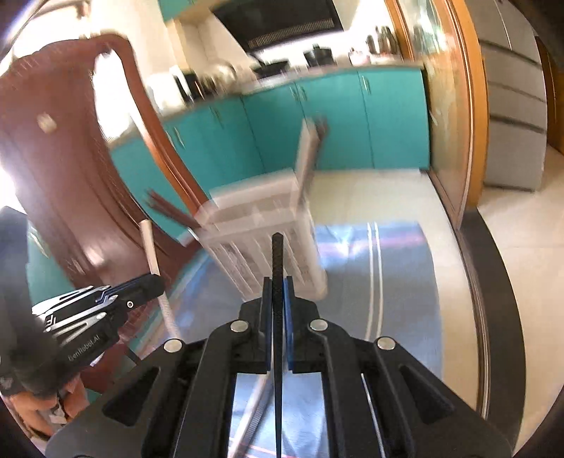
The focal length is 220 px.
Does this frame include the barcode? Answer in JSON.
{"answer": false}
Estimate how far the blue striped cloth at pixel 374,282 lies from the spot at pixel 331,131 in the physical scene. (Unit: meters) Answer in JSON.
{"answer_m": 1.265}
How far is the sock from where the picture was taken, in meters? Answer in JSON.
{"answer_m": null}
